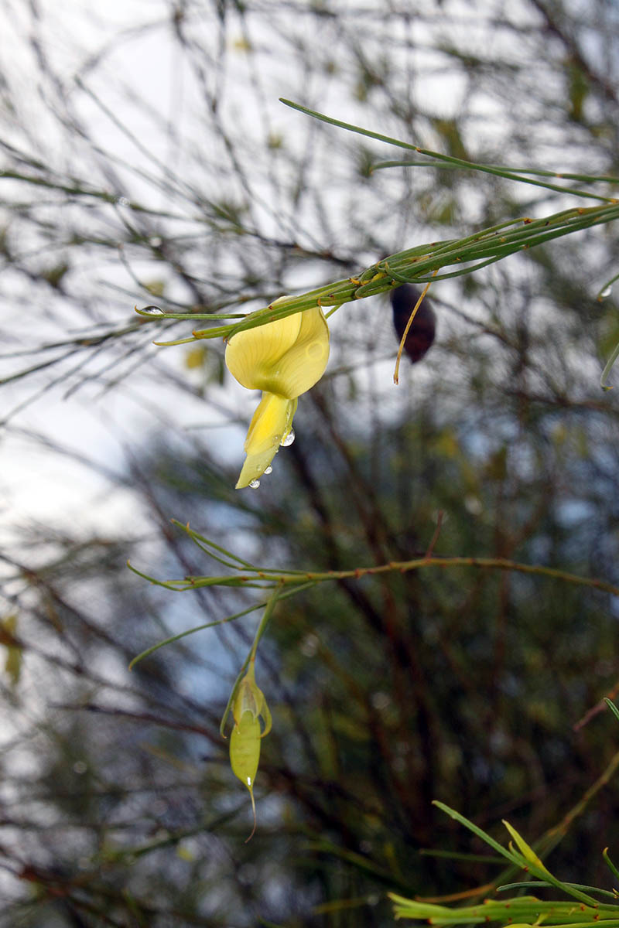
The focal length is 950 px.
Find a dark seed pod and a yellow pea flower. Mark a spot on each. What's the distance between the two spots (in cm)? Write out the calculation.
Dark seed pod: at (419, 321), depth ~ 14.8 cm
Yellow pea flower: at (278, 379), depth ~ 11.9 cm
Difference in the image plane ~ 2.4 cm
Depth difference = 14.8 - 11.9 = 2.9 cm
Straight-line distance = sqrt(difference in the image plane**2 + depth difference**2) = sqrt(2.4**2 + 2.9**2) = 3.8 cm
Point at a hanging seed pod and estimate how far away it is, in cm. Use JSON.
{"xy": [249, 733], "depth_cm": 12.7}
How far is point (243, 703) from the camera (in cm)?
13.0
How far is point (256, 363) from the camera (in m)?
0.118
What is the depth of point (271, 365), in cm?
11.8
